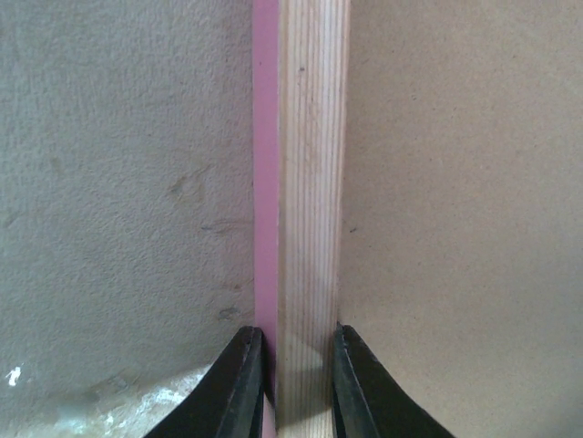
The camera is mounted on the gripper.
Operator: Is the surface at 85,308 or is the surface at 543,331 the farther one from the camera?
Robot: surface at 543,331
